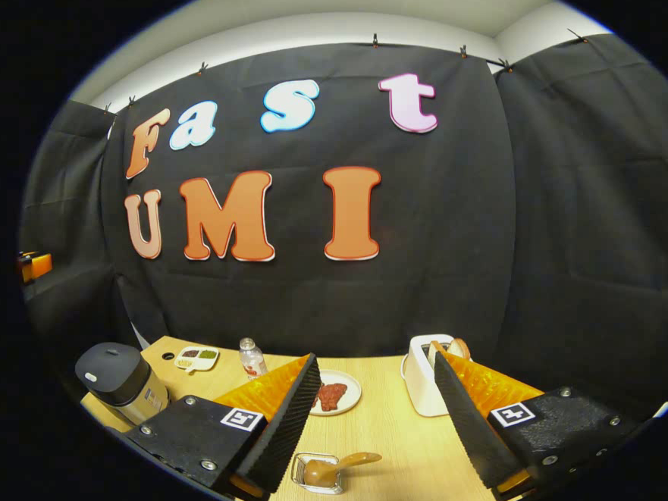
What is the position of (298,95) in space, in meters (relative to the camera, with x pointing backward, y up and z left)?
(-0.634, 0.566, 0.141)

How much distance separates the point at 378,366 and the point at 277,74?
1.154 metres

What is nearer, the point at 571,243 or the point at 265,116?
the point at 571,243

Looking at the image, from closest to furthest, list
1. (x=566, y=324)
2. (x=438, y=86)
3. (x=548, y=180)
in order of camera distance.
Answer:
(x=566, y=324) → (x=548, y=180) → (x=438, y=86)

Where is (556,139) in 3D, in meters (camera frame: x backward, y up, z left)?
(-0.433, 0.404, -0.666)

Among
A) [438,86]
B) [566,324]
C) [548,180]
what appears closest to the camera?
[566,324]

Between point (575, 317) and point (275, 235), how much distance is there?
3.080 feet

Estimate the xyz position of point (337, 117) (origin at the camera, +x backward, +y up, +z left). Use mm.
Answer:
(-643, 459, 5)

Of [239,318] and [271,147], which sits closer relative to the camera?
[271,147]

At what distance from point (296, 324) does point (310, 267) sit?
0.735 ft

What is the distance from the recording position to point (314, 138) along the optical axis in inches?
25.97

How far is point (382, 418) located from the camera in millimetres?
432

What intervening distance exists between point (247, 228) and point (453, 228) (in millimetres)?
629

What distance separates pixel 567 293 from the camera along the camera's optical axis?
440 mm

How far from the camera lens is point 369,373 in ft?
2.077

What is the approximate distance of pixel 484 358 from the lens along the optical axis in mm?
734

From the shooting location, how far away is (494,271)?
0.678m

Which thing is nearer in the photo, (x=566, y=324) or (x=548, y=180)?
(x=566, y=324)

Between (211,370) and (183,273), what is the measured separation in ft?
1.277

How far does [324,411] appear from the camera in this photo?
1.501 ft

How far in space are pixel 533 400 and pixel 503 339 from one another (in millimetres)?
873

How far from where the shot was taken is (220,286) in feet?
2.475

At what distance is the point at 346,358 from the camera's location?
774 mm
